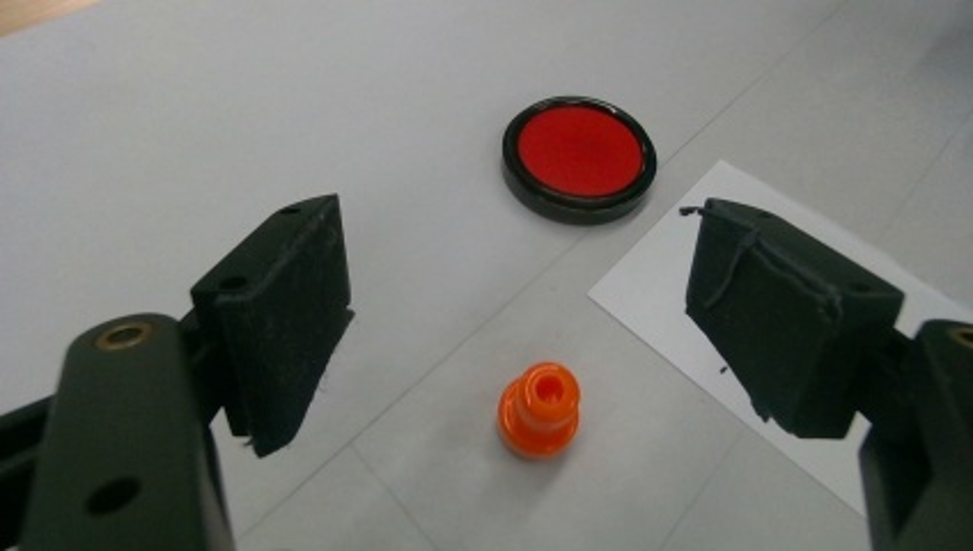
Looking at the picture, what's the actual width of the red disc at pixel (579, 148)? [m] roughly 0.054 meters
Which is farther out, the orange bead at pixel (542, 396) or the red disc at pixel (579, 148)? It's the red disc.
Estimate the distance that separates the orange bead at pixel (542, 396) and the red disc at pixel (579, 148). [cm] ~12.3 centimeters
